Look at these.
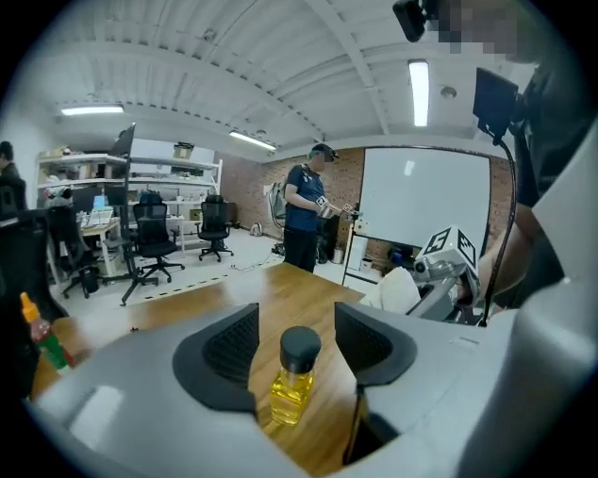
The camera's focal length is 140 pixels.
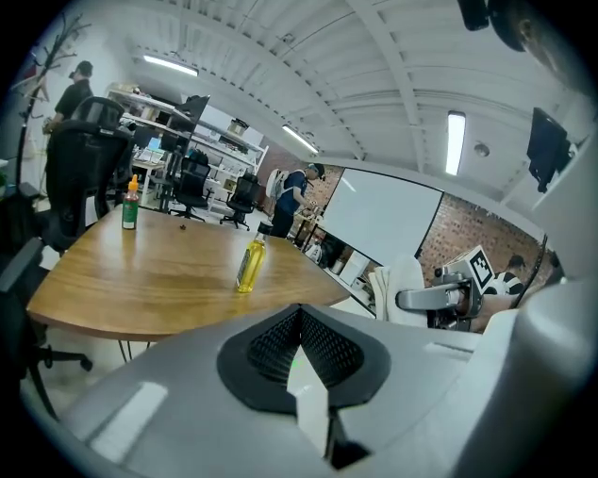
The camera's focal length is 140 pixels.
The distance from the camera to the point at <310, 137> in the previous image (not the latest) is 3.25 meters.
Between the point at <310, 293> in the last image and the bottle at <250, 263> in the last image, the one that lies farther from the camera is the point at <310, 293> in the last image.
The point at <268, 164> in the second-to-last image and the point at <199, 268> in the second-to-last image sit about 3.88 meters from each other.
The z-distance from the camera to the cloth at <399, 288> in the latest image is 0.18 meters.
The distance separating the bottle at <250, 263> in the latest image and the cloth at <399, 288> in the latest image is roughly 0.34 meters.
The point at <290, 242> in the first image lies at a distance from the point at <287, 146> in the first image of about 3.97 meters.
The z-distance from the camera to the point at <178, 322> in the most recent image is 0.21 meters.
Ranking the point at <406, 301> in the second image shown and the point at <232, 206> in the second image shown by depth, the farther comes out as the point at <232, 206> in the second image shown.
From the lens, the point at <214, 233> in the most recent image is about 0.61 meters away.
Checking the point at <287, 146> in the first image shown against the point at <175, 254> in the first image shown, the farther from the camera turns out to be the point at <287, 146> in the first image shown.
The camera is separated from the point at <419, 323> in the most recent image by 0.15 meters.
